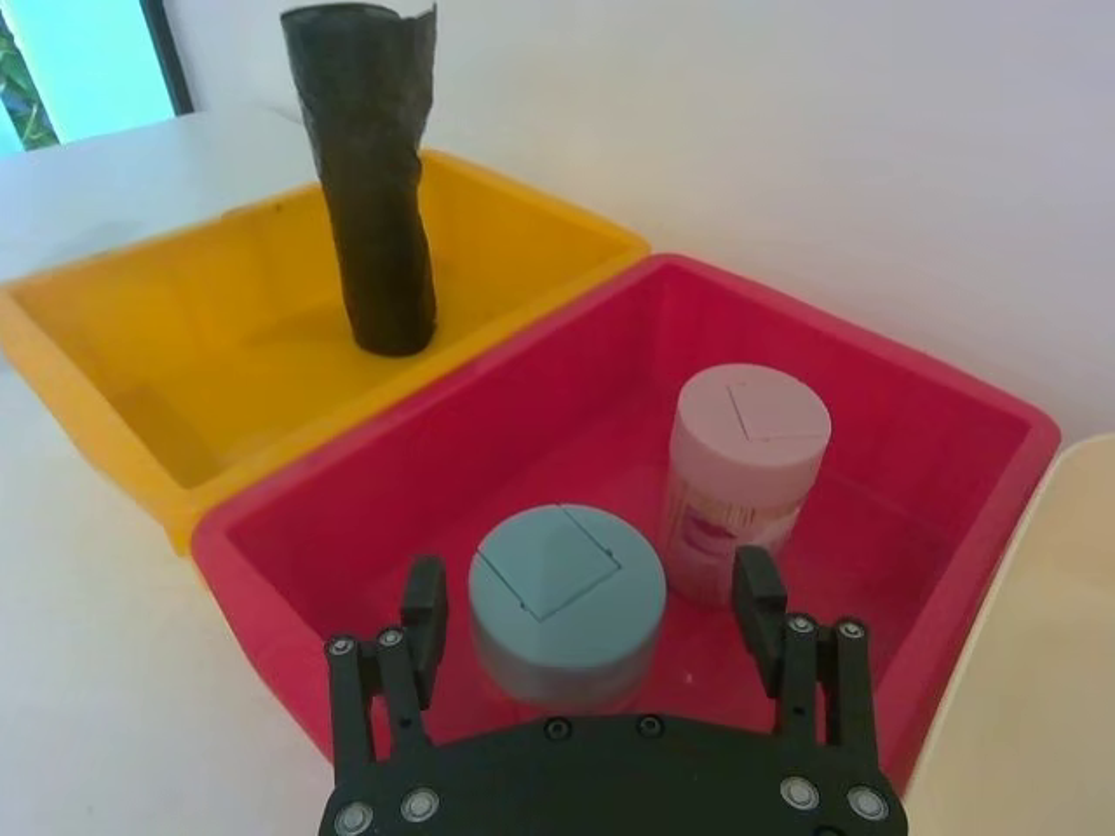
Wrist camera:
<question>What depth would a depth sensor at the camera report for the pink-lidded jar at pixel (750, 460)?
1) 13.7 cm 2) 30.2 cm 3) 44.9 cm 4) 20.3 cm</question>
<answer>4) 20.3 cm</answer>
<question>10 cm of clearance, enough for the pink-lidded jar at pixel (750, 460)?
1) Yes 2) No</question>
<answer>1) Yes</answer>
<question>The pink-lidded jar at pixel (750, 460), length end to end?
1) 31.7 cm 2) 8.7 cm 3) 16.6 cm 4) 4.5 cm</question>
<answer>2) 8.7 cm</answer>
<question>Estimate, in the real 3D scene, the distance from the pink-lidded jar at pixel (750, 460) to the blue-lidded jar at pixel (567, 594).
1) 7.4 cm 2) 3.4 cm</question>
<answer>1) 7.4 cm</answer>
